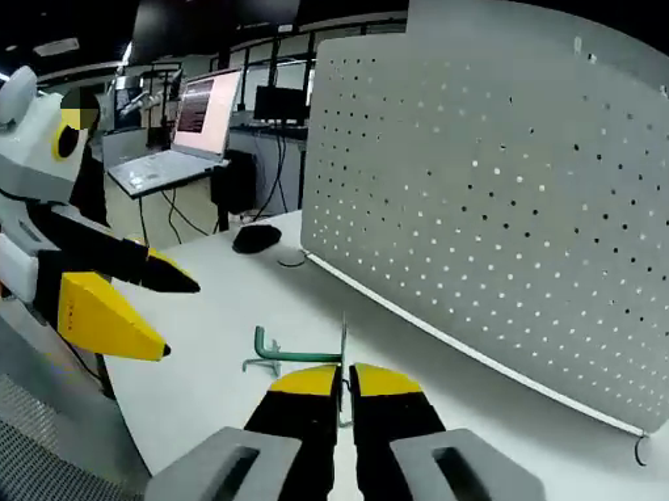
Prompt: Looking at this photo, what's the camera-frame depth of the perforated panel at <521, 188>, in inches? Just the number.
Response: 8.9

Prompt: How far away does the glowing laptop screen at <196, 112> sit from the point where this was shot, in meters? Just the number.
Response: 0.663

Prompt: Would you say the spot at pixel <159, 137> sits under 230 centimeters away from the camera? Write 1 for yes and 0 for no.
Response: 0

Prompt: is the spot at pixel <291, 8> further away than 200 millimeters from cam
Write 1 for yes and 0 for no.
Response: 1

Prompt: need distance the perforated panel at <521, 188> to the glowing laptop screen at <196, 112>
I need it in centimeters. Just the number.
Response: 81.2

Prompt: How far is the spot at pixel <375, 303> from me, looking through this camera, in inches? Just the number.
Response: 16.2

